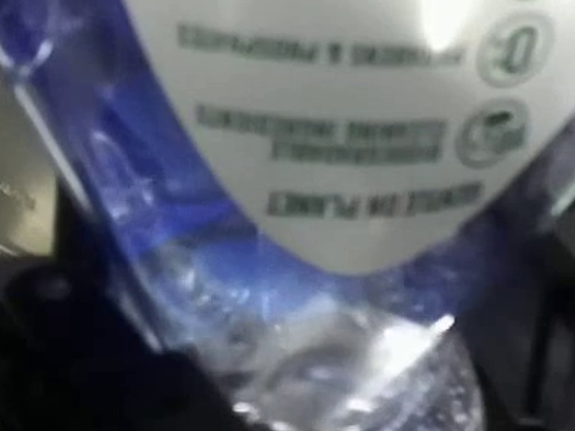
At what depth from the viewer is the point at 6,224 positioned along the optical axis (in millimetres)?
582

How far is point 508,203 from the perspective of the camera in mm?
133

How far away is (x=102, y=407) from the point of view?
9.7cm

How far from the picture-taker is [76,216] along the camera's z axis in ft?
0.433

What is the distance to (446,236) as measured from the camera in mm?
133

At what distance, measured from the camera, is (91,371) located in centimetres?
10.1

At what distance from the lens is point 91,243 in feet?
0.435

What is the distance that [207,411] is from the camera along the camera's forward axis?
0.096 metres
